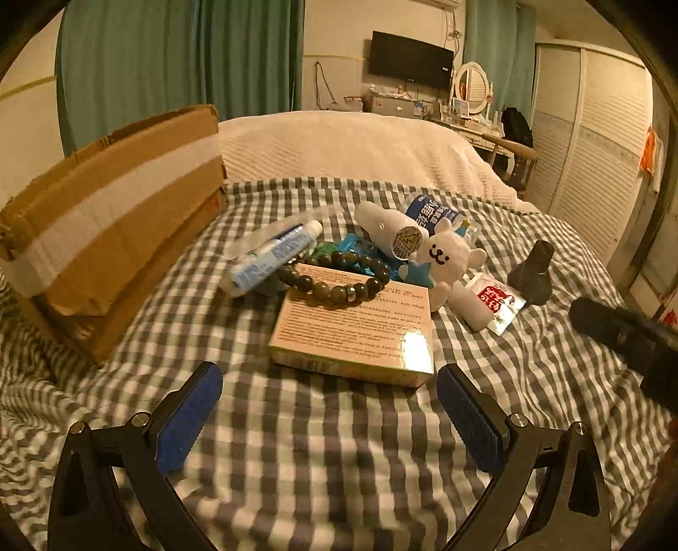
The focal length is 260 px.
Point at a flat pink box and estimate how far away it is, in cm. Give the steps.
Location: (360, 326)
Endpoints: (278, 317), (432, 339)
Size in the image = √((432 - 278)² + (339 - 317)²) = 156 px
Real size ≈ 10.0 cm
Distance = focal length · real size / size in the image = 260 · 10.0 / 156 = 16.7 cm
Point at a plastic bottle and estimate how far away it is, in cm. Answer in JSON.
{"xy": [428, 216], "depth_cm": 24.5}
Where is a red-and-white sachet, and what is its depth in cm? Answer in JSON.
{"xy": [495, 301], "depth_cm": 21.1}
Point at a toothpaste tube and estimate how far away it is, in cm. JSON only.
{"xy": [271, 258], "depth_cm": 17.8}
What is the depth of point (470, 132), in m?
1.526
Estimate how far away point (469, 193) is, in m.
0.376
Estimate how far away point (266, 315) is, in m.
0.196
